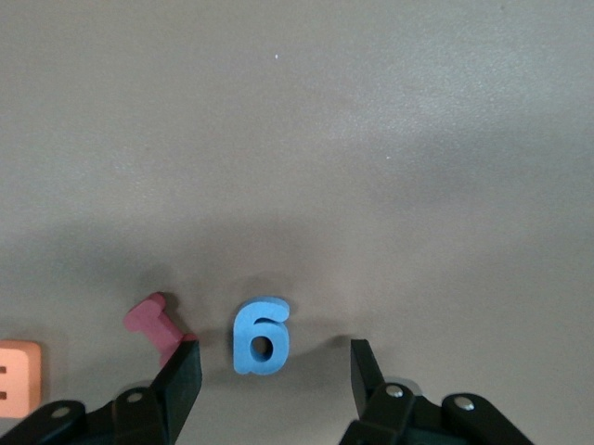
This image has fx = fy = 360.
Straight-line distance, the surface at (472, 197) to the red letter at pixel (153, 318)?
Answer: roughly 14.5cm
Determine whether the surface at (489, 365) or the surface at (175, 366) is closer to the camera.
Answer: That's the surface at (175, 366).
what depth is the red letter at pixel (153, 318) at
Answer: Approximately 15.0cm.
Please determine how far apart the surface at (356, 322) and the surface at (489, 365) are.
Answer: Just about 6.5cm.
In this photo, does the surface at (246, 16) lie less than 20cm from the point the shot was taken from? (yes/no)
Answer: Yes.
So how far away from us is the surface at (472, 197) in this picture?
Answer: About 15.3cm.
